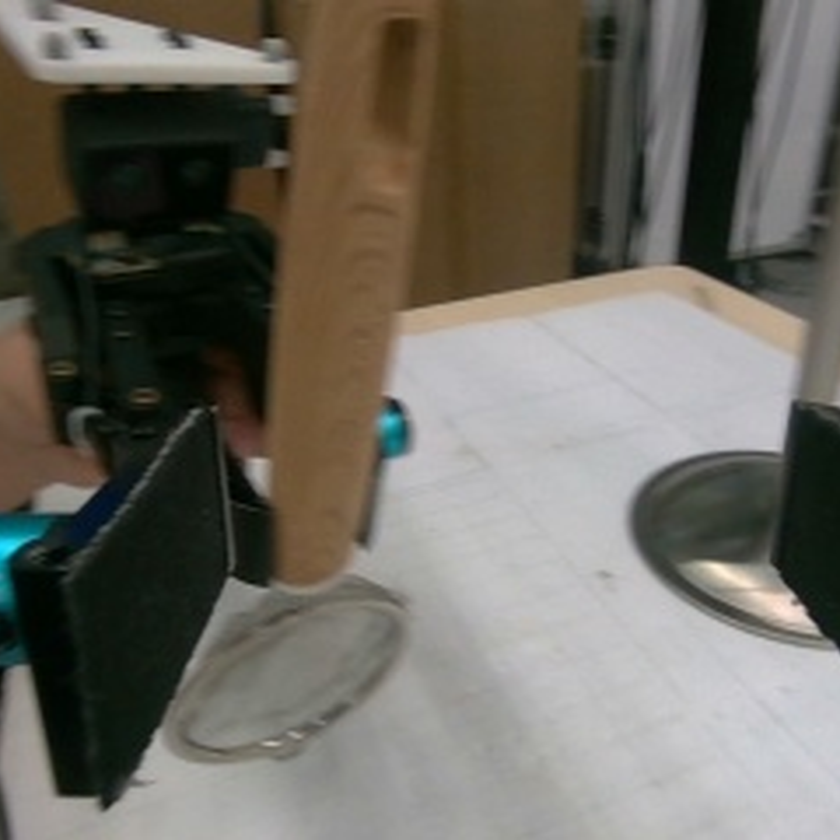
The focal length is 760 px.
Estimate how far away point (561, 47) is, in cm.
186.6
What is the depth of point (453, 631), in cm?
32.9
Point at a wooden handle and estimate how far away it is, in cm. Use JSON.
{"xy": [369, 61], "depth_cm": 10.4}
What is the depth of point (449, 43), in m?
1.765
